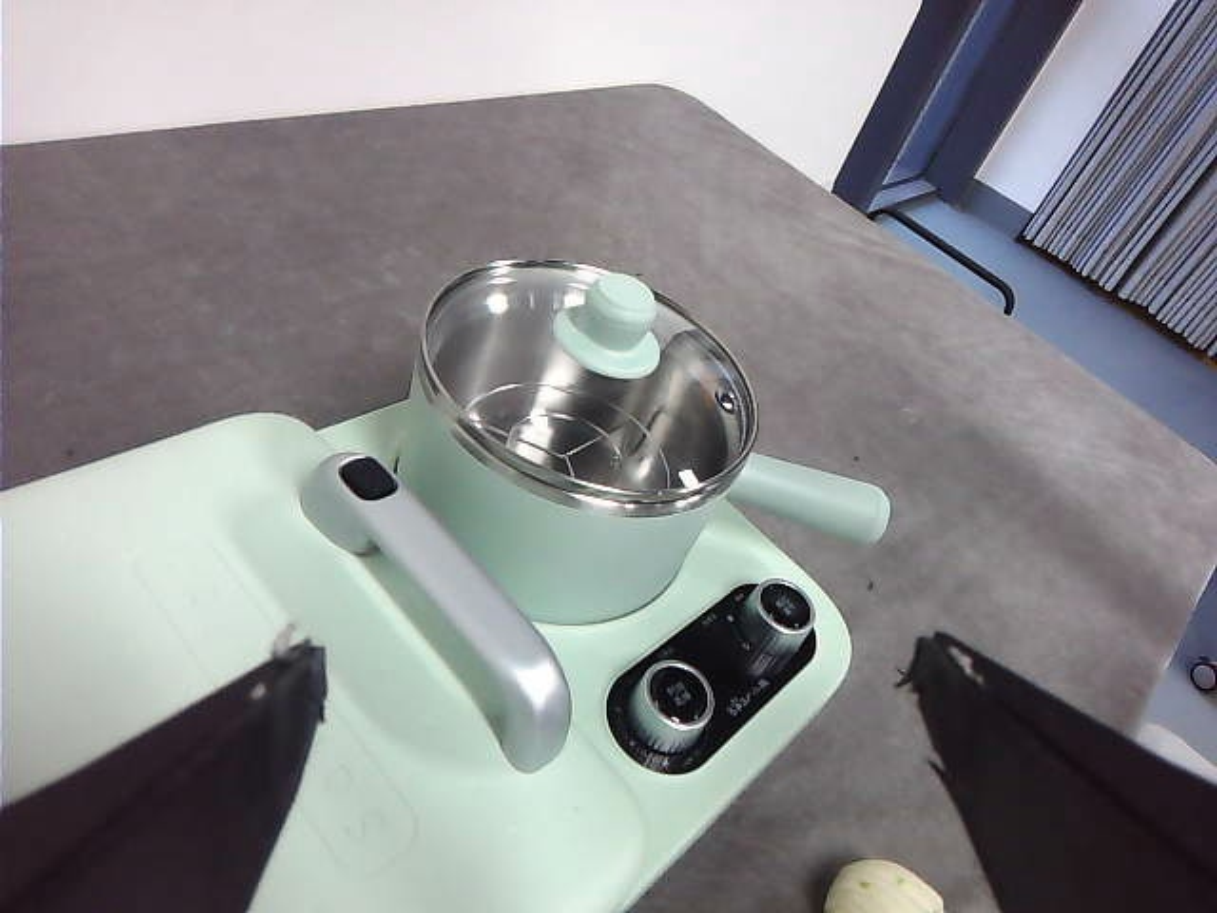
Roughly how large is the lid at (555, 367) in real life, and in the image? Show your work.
True size ~ 15.2 cm
Opposite edges: (436, 301), (738, 470)
Apparent size = sqrt((738 - 436)**2 + (470 - 301)**2) = 346 px
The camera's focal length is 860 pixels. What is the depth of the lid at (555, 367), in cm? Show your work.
Distance = focal length * true size / apparent size = 860 * 15.2 / 346 = 37.8 cm
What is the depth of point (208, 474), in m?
0.35
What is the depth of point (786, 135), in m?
1.39
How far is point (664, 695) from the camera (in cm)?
36.0
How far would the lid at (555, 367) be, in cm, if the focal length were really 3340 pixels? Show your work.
Distance = focal length * true size / apparent size = 3340 * 15.2 / 346 = 146.7 cm
